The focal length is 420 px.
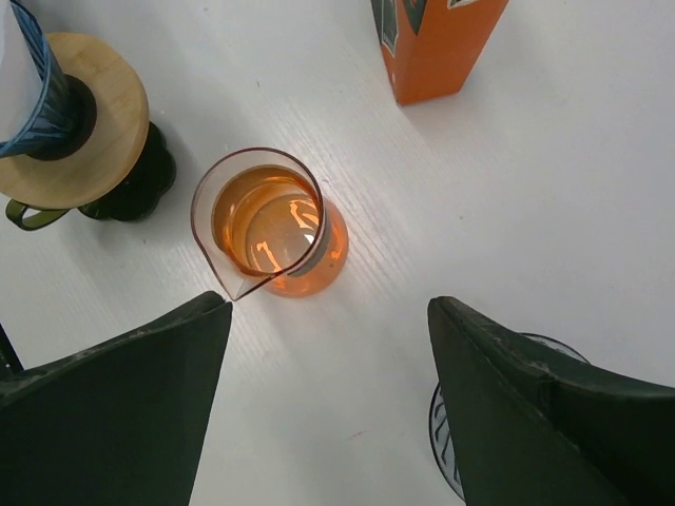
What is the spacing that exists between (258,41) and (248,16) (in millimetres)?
28

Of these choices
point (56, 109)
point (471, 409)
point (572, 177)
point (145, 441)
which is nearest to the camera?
point (145, 441)

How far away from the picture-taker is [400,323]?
0.333 m

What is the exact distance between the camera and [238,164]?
233 millimetres

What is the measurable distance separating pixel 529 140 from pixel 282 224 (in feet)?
0.713

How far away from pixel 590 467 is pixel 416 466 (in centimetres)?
29.5

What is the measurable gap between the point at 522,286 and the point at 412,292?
0.088 metres

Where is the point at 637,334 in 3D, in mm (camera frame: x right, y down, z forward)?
(237, 67, 321)

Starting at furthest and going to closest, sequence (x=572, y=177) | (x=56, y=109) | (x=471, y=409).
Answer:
(x=572, y=177)
(x=56, y=109)
(x=471, y=409)

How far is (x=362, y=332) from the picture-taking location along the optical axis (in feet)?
1.097

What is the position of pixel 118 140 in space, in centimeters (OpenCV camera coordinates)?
(-14.0, -7.1, 26.6)

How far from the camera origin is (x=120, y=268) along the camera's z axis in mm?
354

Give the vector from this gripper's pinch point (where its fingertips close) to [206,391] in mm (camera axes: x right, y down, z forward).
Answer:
(-36, 24, -25)

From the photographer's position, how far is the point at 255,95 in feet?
1.196

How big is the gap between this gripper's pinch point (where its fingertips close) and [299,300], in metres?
0.195

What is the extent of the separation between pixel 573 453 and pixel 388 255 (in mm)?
280

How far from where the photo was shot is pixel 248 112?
363 mm

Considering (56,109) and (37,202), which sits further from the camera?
(37,202)

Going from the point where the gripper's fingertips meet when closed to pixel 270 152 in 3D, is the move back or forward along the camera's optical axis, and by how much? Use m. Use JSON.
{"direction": "forward", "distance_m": 0.074}

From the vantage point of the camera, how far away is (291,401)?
331mm

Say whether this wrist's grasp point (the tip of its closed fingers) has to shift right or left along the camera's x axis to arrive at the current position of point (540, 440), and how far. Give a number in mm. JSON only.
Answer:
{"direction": "right", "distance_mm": 38}

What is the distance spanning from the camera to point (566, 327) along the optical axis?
325 mm

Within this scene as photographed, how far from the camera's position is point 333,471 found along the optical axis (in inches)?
12.71

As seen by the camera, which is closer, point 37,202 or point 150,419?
point 150,419

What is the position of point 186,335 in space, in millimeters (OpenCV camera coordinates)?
(-39, 22, 108)

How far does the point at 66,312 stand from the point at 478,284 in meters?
0.348

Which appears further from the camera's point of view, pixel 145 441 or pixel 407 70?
pixel 407 70
